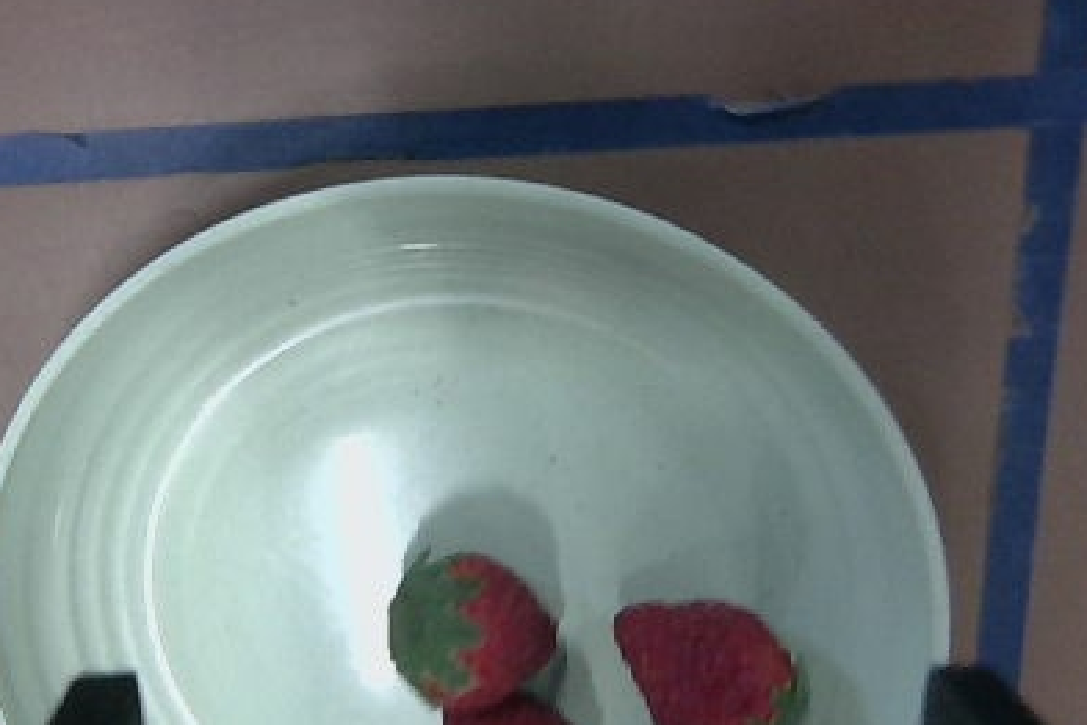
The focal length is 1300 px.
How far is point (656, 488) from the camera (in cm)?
26.3
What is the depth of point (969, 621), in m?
0.28
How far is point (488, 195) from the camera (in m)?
0.23
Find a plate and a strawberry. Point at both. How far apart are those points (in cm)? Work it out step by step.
Plate: at (369, 374), depth ≈ 25.9 cm
Strawberry: at (712, 668), depth ≈ 25.5 cm
Gap across the image ≈ 8.9 cm
Depth gap = 25.9 - 25.5 = 0.4 cm
Total distance = √(gap across the image² + depth gap²) = √(8.9² + 0.4²) = 8.9 cm
